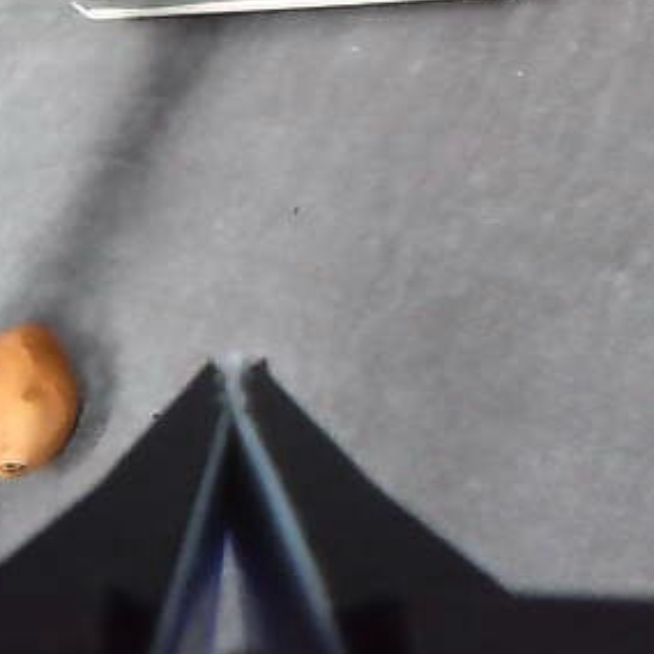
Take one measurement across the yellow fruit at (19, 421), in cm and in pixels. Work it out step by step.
True span ≈ 8.3 cm
Edges: (19, 328), (19, 475)
Span in the image = 475 - 328 = 147 px
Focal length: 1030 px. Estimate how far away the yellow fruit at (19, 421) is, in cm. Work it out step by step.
Distance = focal length × true span / span in the image = 1030 × 8.3 / 147 = 58.2 cm
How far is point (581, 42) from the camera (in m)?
0.525
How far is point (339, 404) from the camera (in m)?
0.498
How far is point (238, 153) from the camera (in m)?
0.640
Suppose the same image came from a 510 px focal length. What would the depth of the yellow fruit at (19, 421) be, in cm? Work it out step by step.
Distance = focal length × true span / span in the image = 510 × 8.3 / 147 = 28.8 cm
